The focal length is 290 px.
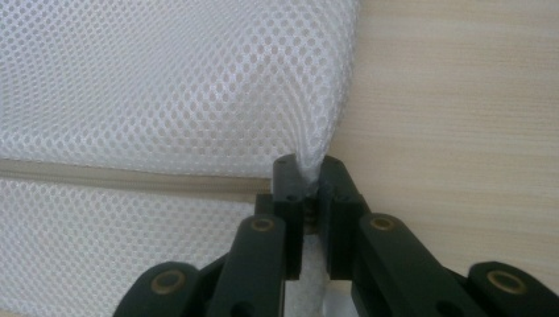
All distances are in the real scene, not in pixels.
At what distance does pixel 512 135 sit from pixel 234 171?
13.8 cm

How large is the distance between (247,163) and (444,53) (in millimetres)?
116

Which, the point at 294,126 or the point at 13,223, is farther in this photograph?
the point at 13,223

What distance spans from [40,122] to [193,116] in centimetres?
8.1

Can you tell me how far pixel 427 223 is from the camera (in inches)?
5.81

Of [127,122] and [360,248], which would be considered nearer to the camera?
[360,248]

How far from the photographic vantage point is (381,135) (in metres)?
0.149

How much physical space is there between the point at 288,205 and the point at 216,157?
0.041m

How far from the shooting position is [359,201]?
0.254ft

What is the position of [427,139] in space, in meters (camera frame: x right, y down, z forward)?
(0.077, -0.010, 0.147)

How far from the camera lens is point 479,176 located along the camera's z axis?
14.4cm

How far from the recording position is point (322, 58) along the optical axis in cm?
9.6

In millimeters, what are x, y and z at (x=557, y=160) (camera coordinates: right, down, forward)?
(135, 0, 138)

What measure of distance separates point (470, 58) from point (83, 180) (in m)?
0.197

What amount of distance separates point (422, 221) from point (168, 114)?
0.435 feet

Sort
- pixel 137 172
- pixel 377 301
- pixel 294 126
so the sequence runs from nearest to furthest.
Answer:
pixel 377 301 < pixel 294 126 < pixel 137 172

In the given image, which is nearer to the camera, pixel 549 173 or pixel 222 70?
pixel 222 70

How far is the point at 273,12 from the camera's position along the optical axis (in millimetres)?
99

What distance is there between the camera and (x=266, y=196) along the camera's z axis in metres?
0.090

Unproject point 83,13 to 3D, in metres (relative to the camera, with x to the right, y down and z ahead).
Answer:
(-0.099, -0.074, 0.145)

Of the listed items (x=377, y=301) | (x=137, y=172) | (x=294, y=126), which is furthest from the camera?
(x=137, y=172)

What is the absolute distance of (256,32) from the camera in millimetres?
99

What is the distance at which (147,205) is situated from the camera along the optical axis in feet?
0.403
